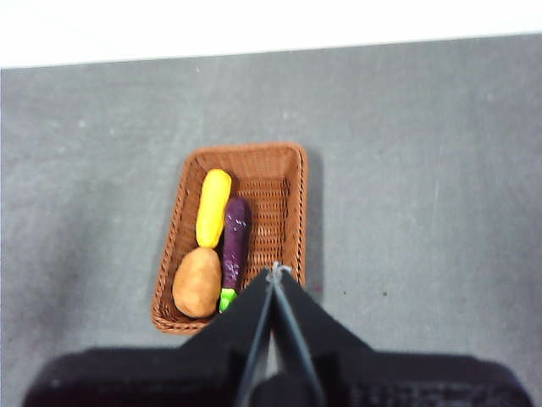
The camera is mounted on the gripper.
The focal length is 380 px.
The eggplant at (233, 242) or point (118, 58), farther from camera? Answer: point (118, 58)
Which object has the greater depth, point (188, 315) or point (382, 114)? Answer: point (382, 114)
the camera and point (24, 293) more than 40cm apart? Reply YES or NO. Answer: YES.
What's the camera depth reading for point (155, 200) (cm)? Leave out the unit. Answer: 65.2
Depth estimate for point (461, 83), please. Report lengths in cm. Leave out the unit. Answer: 69.5
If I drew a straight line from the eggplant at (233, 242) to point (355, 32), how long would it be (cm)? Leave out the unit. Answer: 49.9
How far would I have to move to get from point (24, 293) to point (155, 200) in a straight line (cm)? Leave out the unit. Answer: 24.1
